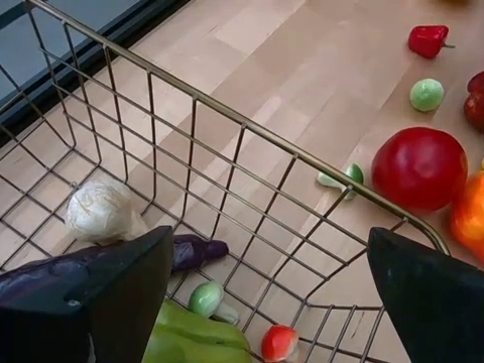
Input: Which horizontal direction in the frame leads the long purple eggplant at pixel [191, 248] to the small green ball at pixel [427, 95]?
Output: right
Input: With the gripper not moving, is it right or left that the green pepper at pixel [195, 341] must go in the image to align with it?
Output: right
Input: gripper close to the whitish garlic-like bulb at pixel [101, 211]: should it move right or left to back off?
Output: right
Input: Starting from the whitish garlic-like bulb at pixel [101, 211], which way in the image do you go to reach the small green ball at pixel [427, 95]: up or down?
Output: up
Input: To get to the green pepper at pixel [195, 341], which way along the depth axis does the small green ball at pixel [427, 95] move, closer to the camera or farther from it?
Output: closer
Input: To get to the small green ball at pixel [427, 95], does the green pepper at pixel [195, 341] need to travel up or down in the frame?
Output: up
Input: Looking at the photo, should the gripper move up or down to increase its distance from the long purple eggplant at pixel [191, 248]?
Output: up
